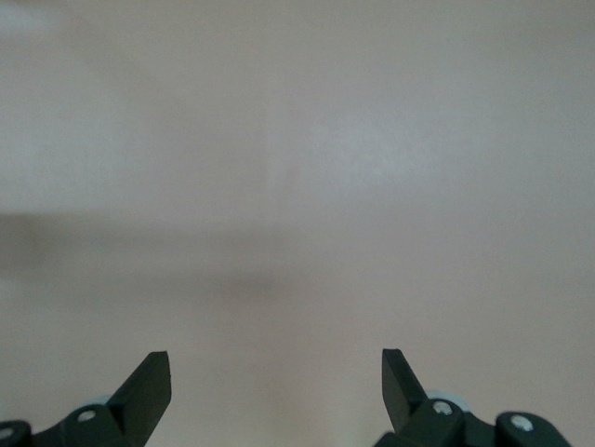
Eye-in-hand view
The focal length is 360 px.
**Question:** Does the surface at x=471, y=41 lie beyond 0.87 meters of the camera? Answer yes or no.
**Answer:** no

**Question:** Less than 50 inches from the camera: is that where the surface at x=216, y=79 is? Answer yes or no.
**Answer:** yes

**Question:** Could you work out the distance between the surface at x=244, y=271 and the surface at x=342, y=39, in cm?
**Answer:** about 44.9 centimeters

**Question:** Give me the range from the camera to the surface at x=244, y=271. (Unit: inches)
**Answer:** about 26.5 inches

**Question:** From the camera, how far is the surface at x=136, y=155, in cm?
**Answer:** about 66.0 centimeters

